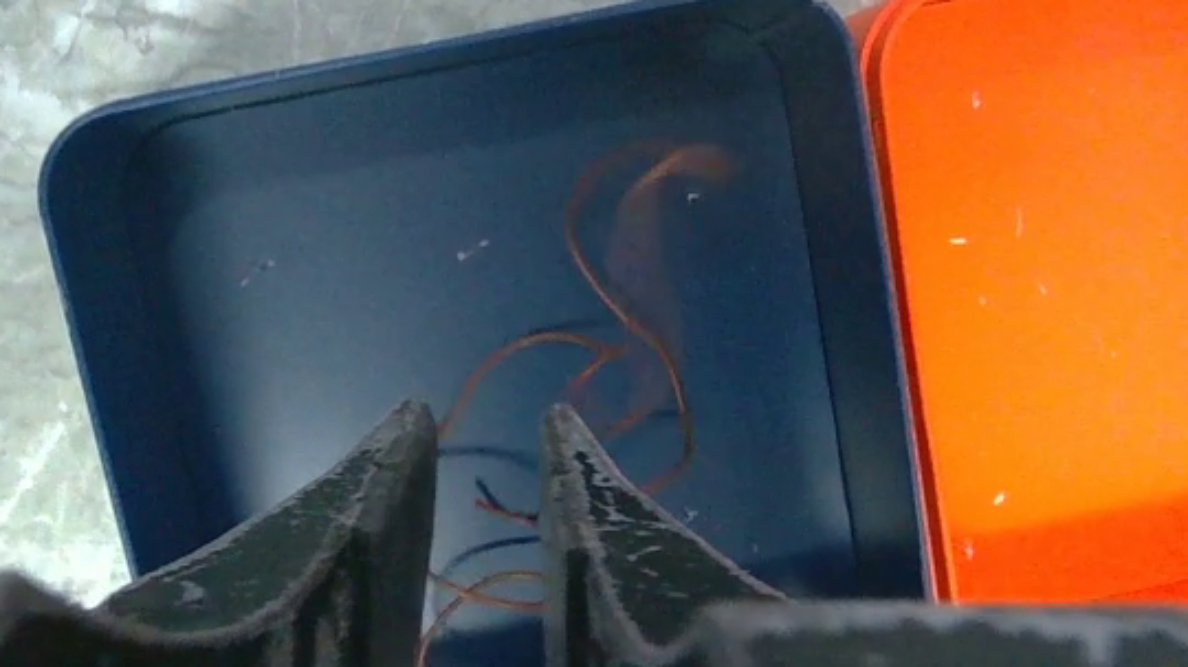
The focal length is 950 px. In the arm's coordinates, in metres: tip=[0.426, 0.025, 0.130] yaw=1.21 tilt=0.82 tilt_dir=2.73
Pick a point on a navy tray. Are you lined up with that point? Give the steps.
Navy tray: pixel (304, 216)
Spot straight below the gripper: (482, 336)
Error right in the image ≈ -0.049 m
Error up in the image ≈ 0.033 m
Image right, in the arm's axes = (cos(yaw), sin(yaw)) = (cos(1.21), sin(1.21)) = (0.353, 0.936)
Image up, in the arm's axes = (-sin(yaw), cos(yaw)) = (-0.936, 0.353)
Move = error right × image right + error up × image up = -0.049 × (0.353, 0.936) + 0.033 × (-0.936, 0.353) = (-0.048, -0.034) m
New position = tip + move = (0.426, 0.025) + (-0.048, -0.034) = (0.378, -0.009) m
Distance to move = √((-0.048)² + (-0.034)²) = 0.059 m
Lined up (within 0.02 m)? 0.059 ≥ 0.02, so no
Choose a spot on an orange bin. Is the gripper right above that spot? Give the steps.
Orange bin: pixel (1167, 111)
Spot straight below the gripper: (482, 336)
Error right in the image ≈ 0.197 m
Error up in the image ≈ 0.067 m
Image right, in the arm's axes = (cos(yaw), sin(yaw)) = (cos(1.21), sin(1.21)) = (0.353, 0.936)
Image up, in the arm's axes = (-sin(yaw), cos(yaw)) = (-0.936, 0.353)
Move = error right × image right + error up × image up = 0.197 × (0.353, 0.936) + 0.067 × (-0.936, 0.353) = (0.007, 0.208) m
New position = tip + move = (0.426, 0.025) + (0.007, 0.208) = (0.433, 0.233) m
Distance to move = √(0.007² + 0.208²) = 0.208 m
Lined up (within 0.02 m)? 0.208 ≥ 0.02, so no
